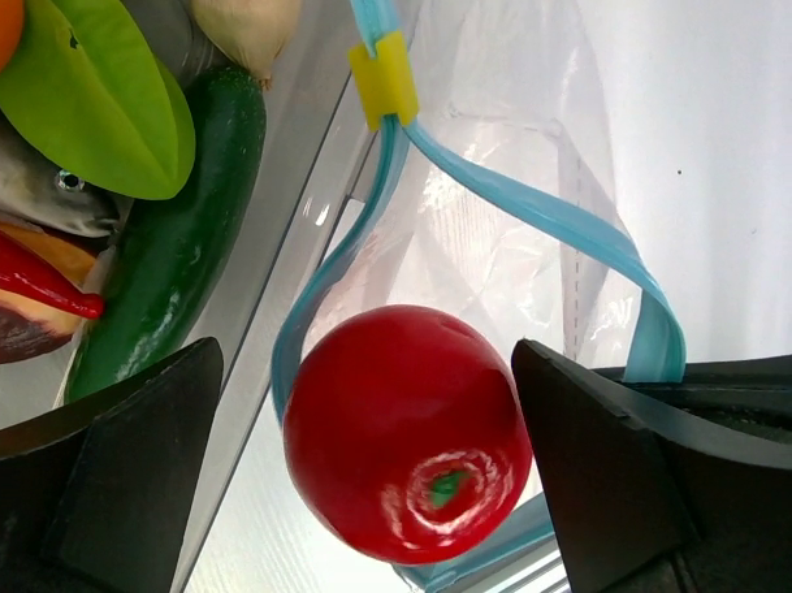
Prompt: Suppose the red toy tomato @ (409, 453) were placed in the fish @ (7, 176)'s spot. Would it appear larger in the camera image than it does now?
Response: no

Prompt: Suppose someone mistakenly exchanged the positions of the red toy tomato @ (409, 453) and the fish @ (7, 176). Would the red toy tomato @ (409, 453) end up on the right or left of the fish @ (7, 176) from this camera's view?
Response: left

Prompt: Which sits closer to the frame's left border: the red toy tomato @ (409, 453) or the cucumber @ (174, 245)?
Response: the cucumber

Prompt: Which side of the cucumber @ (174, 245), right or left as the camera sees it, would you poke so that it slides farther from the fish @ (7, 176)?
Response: left

